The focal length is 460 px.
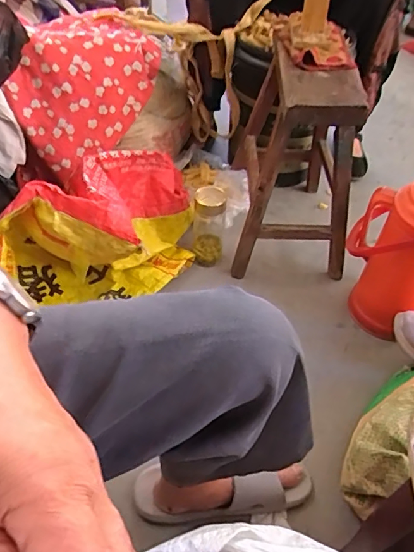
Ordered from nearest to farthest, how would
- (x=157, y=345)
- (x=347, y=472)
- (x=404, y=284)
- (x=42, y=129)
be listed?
(x=157, y=345) < (x=347, y=472) < (x=404, y=284) < (x=42, y=129)

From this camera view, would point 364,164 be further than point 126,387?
Yes

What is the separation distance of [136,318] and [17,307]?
14.3cm

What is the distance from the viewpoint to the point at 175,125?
3.963 feet

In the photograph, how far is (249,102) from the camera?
3.795ft

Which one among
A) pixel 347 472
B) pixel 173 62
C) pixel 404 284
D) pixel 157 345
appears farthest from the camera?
pixel 173 62

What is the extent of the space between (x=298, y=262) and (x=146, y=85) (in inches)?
21.65

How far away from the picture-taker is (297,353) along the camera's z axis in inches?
16.17

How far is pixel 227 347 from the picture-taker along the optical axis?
364 millimetres

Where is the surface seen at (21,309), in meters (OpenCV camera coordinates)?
(-0.100, 0.018, 0.247)

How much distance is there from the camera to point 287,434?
1.756ft

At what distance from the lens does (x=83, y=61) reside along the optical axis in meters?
1.01

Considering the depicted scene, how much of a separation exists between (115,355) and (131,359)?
1.5cm

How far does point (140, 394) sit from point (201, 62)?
1.08 meters

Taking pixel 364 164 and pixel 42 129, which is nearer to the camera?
pixel 42 129

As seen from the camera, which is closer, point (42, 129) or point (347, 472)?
point (347, 472)

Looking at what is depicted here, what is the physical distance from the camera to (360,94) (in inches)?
31.25

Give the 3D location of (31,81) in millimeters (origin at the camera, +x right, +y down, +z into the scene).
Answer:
(-383, -425, 1009)

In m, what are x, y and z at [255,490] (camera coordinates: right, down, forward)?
(0.071, 0.319, 0.679)

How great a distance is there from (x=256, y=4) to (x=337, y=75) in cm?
33.7

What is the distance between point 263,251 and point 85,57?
586 millimetres

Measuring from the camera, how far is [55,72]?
99.7 centimetres

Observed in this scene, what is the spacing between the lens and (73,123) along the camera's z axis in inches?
41.48
